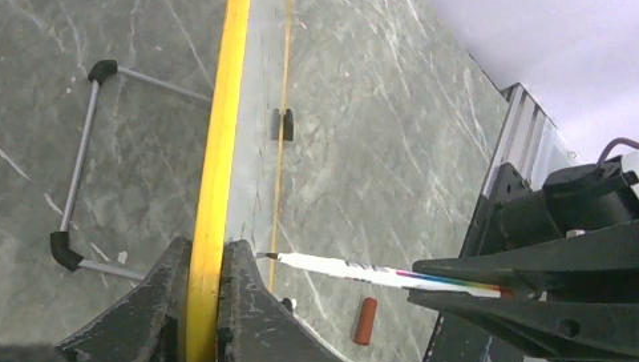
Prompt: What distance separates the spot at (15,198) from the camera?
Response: About 31.8 centimetres

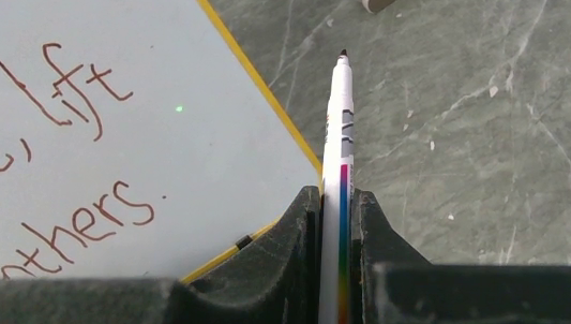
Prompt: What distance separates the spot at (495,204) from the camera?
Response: About 36.2 centimetres

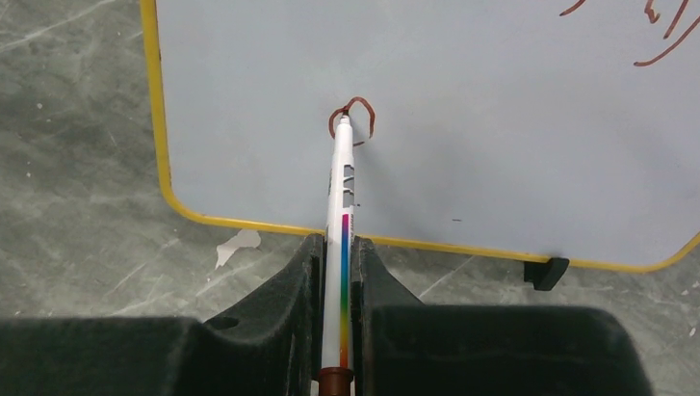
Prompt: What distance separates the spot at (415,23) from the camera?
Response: About 18.1 centimetres

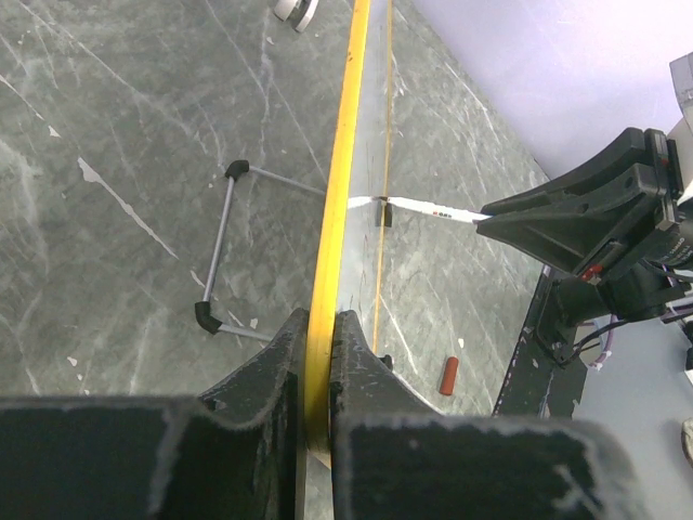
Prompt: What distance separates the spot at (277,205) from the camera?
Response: About 42.4 centimetres

